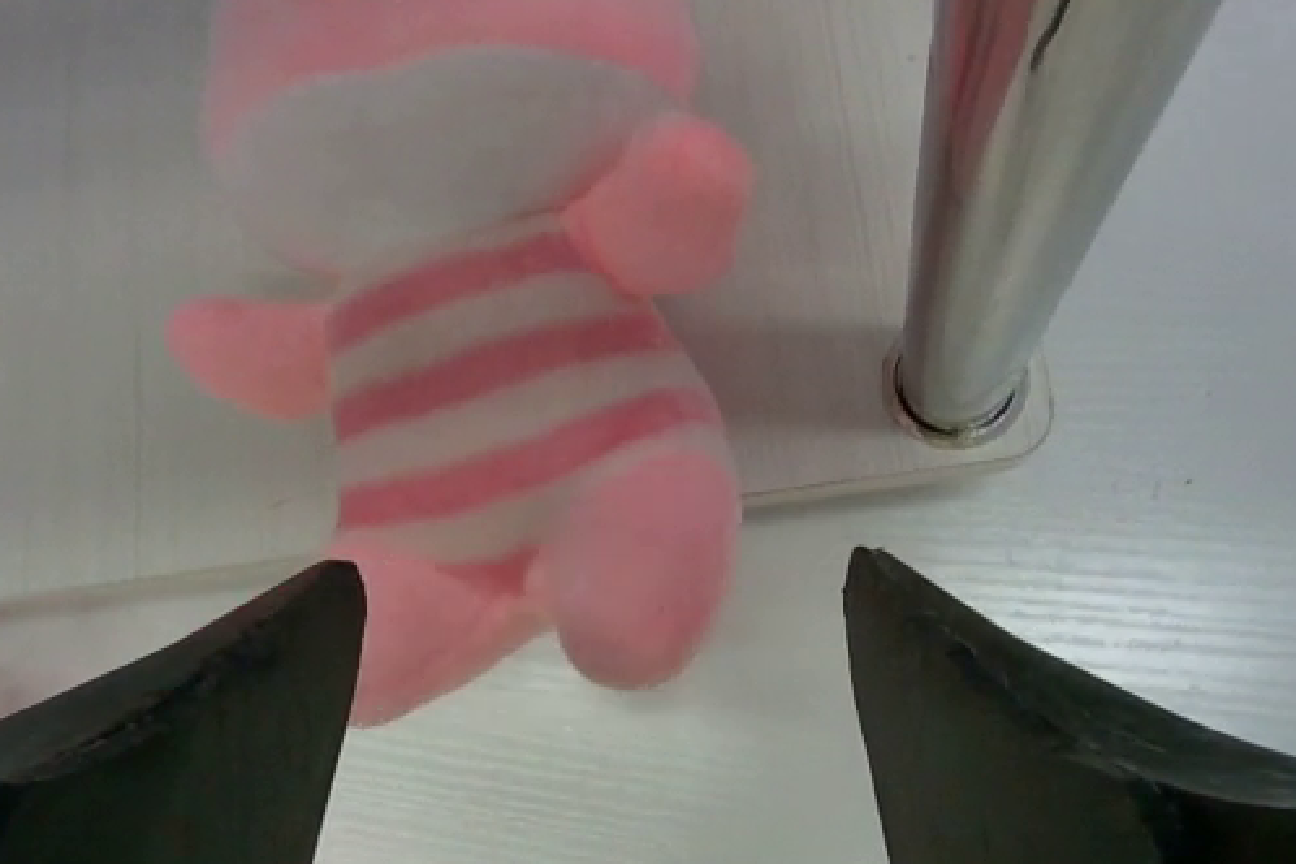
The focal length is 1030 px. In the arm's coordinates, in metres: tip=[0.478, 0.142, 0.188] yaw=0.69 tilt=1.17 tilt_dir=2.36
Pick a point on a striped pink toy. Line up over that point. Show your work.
Striped pink toy: pixel (451, 126)
Spot straight below the gripper: (623, 593)
Error right in the image: about -0.028 m
Error up in the image: about 0.080 m
Image right, in the arm's axes = (cos(yaw), sin(yaw)) = (cos(0.69), sin(0.69)) = (0.771, 0.637)
Image up, in the arm's axes = (-sin(yaw), cos(yaw)) = (-0.637, 0.771)
Move = error right * image right + error up * image up = -0.028 * (0.771, 0.637) + 0.080 * (-0.637, 0.771) = (-0.073, 0.044) m
New position = tip + move = (0.478, 0.142) + (-0.073, 0.044) = (0.405, 0.186) m
Length of the move = sqrt((-0.073)^2 + 0.044^2) = 0.085 m
Lined up already (within 0.02 m)? 0.085 >= 0.02, so no
